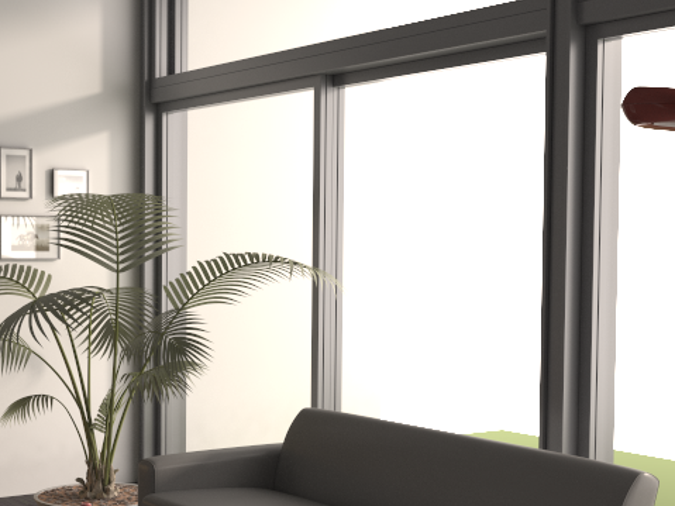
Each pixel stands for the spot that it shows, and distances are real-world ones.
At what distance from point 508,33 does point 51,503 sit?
2.97 meters

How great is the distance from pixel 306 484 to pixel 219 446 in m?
2.60

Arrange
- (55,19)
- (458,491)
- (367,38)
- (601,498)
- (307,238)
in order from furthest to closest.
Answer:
(307,238), (55,19), (367,38), (458,491), (601,498)

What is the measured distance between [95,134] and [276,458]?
103 inches

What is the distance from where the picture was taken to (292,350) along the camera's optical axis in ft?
26.1

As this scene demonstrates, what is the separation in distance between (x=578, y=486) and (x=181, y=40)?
4126 millimetres

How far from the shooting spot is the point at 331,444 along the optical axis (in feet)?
16.6

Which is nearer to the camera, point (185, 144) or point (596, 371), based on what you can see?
point (596, 371)

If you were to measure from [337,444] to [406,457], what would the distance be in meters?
0.42

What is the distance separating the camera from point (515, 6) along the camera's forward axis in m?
4.92

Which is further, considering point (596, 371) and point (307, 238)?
point (307, 238)

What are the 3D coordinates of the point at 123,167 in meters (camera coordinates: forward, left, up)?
(7.19, 1.24, 0.50)

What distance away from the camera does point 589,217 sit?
4.68 meters

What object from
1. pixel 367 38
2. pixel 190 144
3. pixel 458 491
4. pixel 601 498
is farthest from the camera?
pixel 190 144

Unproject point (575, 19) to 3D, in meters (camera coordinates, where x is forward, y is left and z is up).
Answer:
(4.67, -0.86, 0.85)

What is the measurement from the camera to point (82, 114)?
7.03 meters

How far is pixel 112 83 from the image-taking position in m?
7.15

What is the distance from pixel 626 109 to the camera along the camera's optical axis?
3.00 meters

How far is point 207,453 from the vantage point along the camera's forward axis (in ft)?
16.8

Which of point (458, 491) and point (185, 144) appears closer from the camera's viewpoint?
point (458, 491)

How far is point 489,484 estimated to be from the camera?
171 inches

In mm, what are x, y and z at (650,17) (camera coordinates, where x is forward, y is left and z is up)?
(4480, -1082, 816)

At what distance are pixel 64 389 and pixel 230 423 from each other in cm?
116
